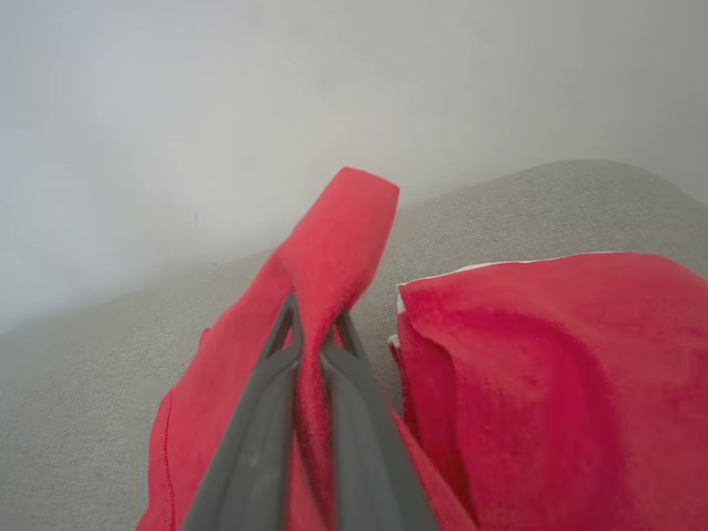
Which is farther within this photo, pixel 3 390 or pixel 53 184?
pixel 53 184

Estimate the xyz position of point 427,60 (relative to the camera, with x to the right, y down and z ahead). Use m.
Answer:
(0.071, -0.200, 0.376)

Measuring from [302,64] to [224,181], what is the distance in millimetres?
163

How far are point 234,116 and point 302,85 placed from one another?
8.2 cm

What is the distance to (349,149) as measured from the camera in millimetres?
427

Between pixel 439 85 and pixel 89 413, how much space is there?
46.0 centimetres

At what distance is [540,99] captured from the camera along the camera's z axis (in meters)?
0.400

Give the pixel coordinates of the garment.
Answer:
(591, 383)

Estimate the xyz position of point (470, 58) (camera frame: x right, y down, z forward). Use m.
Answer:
(0.112, -0.201, 0.375)

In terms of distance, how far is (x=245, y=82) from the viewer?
38.2 cm

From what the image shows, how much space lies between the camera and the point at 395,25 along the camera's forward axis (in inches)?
14.05

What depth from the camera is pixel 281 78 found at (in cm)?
38.1

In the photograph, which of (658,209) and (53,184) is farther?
(53,184)

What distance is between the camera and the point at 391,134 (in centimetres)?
41.8

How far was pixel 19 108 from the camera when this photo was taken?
0.387 meters

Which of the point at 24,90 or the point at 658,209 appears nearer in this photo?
the point at 658,209

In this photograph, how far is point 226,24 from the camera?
1.152 ft

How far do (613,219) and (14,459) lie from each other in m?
0.551
